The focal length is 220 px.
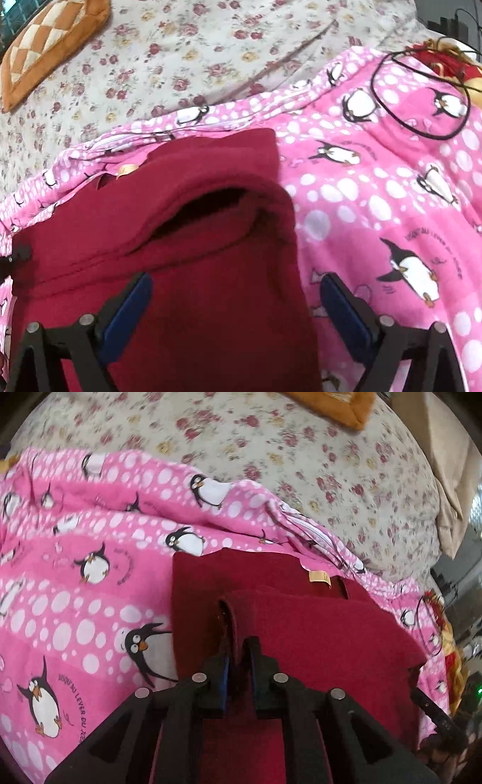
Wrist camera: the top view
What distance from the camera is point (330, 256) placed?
0.12m

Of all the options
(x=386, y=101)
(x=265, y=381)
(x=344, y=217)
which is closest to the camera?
(x=265, y=381)

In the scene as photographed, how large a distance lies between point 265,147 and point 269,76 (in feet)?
0.57

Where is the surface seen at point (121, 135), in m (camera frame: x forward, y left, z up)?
(0.295, 0.187, 0.100)

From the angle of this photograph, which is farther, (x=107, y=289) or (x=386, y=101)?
(x=386, y=101)

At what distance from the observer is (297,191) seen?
0.17 metres

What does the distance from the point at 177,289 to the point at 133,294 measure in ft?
0.15

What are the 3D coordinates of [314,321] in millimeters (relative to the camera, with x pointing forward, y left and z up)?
(96, -40, -65)

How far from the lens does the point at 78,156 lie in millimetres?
308

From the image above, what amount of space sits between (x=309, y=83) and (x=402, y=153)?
0.18 m

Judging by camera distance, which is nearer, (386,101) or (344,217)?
(344,217)

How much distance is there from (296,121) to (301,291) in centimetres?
23.4

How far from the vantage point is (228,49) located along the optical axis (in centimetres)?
30.2

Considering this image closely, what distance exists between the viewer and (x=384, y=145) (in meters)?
0.20

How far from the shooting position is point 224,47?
0.30 metres

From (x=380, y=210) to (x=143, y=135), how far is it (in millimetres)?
321

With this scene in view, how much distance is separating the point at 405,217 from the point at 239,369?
14.6 cm

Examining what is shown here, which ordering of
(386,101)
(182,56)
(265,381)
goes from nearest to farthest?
(265,381), (386,101), (182,56)

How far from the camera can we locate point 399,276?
9.1 cm

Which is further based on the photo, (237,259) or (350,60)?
(350,60)

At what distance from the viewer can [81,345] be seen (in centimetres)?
4.4

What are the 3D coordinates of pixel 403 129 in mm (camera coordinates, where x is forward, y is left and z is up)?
(184, -180, 78)

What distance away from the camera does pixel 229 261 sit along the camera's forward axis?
132 millimetres
